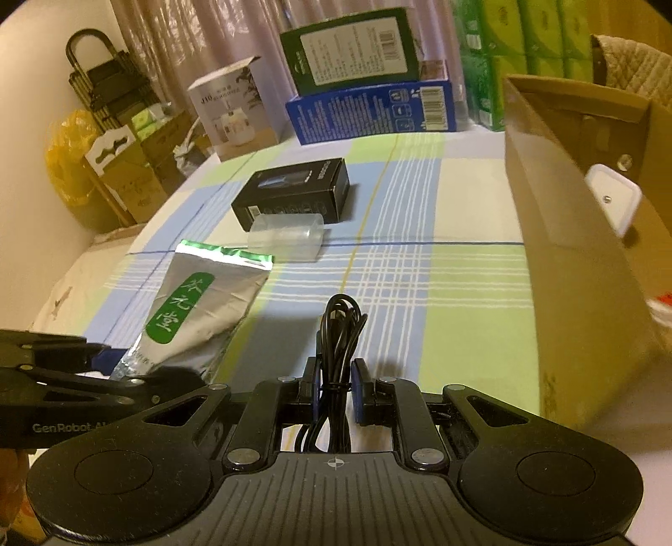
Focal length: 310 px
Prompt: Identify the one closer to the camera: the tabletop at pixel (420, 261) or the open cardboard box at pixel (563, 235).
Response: the open cardboard box

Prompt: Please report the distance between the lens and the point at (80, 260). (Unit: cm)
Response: 126.7 centimetres

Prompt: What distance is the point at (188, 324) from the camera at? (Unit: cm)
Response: 17.0 centimetres

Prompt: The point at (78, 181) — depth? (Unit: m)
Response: 1.083 metres

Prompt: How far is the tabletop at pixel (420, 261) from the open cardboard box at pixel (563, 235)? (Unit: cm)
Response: 14.9 centimetres

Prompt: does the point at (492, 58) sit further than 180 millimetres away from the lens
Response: yes

